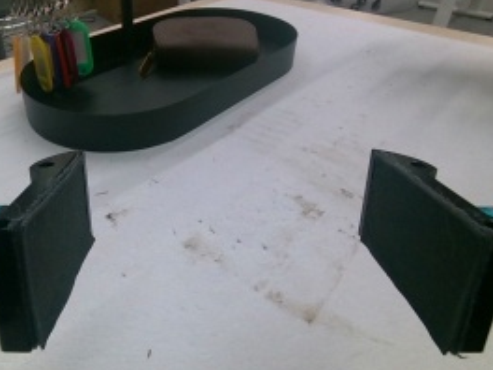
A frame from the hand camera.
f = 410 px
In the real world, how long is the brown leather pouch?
101 millimeters end to end.
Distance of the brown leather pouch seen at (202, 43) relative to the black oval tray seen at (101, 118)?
The distance is about 168 millimeters.
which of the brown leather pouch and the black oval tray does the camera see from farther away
The brown leather pouch is the more distant one.
